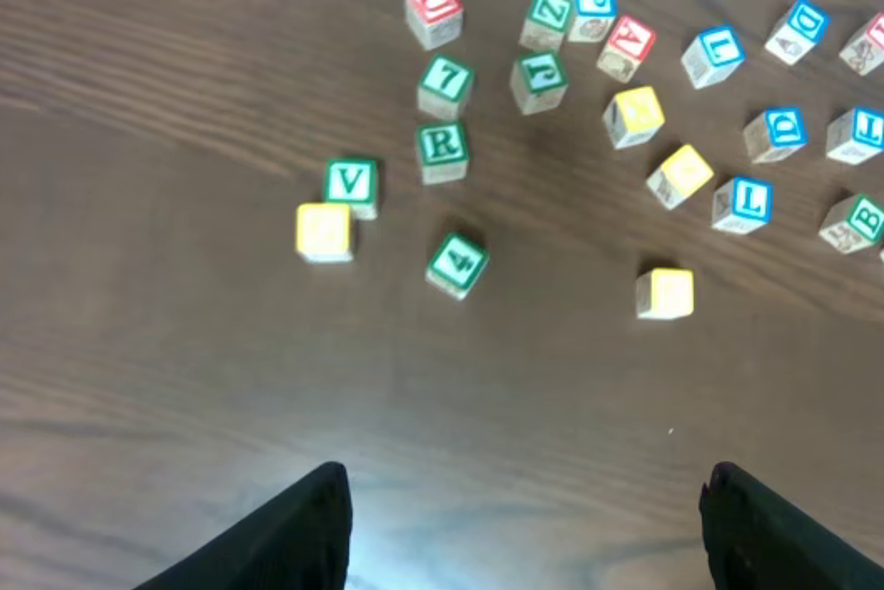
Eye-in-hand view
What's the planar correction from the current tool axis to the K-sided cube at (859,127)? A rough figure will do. right: 26cm, up: 1cm
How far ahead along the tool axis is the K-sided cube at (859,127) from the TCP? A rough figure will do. about 36cm
